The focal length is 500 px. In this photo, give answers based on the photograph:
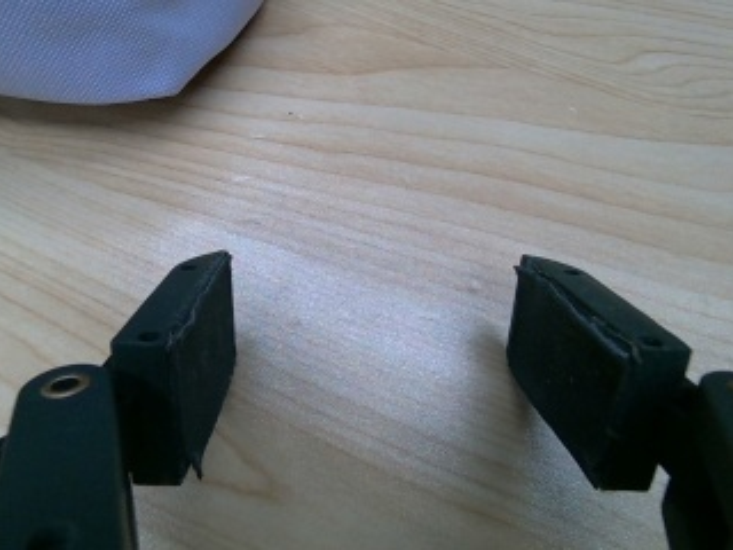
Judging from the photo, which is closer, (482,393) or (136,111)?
(482,393)

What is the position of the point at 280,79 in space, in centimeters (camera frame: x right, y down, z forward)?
(-2.6, -5.8, 14.7)

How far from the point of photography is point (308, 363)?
10.5cm

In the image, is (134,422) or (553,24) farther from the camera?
(553,24)

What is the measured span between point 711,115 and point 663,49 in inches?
1.17

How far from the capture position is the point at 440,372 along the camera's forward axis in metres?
0.106

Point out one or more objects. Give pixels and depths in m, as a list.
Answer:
- bare counter (420, 147): 0.136 m

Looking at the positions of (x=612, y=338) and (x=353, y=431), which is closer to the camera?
(x=612, y=338)

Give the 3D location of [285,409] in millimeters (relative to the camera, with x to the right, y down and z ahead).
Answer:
(-17, 27, 100)

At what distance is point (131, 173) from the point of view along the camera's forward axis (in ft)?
0.415

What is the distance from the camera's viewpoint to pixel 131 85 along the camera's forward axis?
0.381ft

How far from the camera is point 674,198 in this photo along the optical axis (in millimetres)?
133

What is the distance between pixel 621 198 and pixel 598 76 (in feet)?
0.153

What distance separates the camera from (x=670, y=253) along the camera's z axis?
0.409ft

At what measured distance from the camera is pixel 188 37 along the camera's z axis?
120mm

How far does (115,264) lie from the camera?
0.113 metres

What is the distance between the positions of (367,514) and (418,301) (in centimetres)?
4.6
